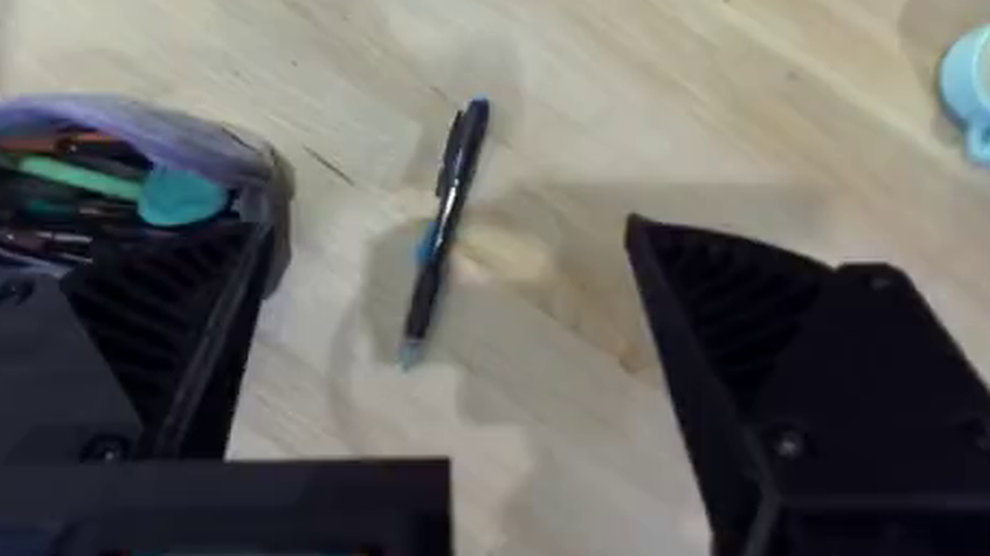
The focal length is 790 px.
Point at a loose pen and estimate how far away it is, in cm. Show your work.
Location: (445, 223)
Edges: (403, 362), (477, 98)
Span in the image = sqrt((477 - 403)**2 + (362 - 98)**2) = 274 px
True span ~ 14.3 cm
Distance from the camera = focal length * true span / span in the image = 790 * 14.3 / 274 = 41.2 cm
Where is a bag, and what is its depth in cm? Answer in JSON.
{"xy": [42, 190], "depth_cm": 39.2}
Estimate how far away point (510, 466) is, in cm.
40.6
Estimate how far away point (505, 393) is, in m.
0.409
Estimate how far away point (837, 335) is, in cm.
12.8
